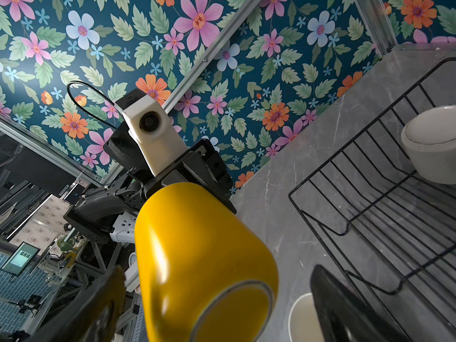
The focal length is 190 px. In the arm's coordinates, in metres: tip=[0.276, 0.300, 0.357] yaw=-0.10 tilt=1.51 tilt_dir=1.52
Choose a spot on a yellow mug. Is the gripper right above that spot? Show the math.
Yellow mug: pixel (196, 251)
Going straight down, the gripper lands at: (260, 308)
Gap right in the image ≈ -0.001 m
Gap up in the image ≈ 0.007 m
Image right, in the arm's axes = (cos(yaw), sin(yaw)) = (cos(-0.10), sin(-0.10)) = (0.995, -0.100)
Image up, in the arm's axes = (-sin(yaw), cos(yaw)) = (0.100, 0.995)
Move = gap right × image right + gap up × image up = -0.001 × (0.995, -0.100) + 0.007 × (0.100, 0.995) = (0.000, 0.007) m
Goal = tip + move = (0.276, 0.300) + (0.000, 0.007) = (0.276, 0.307) m
Length of the move = √(0.000² + 0.007²) = 0.007 m
Lined up (within 0.02 m)? 0.007 < 0.02, so yes
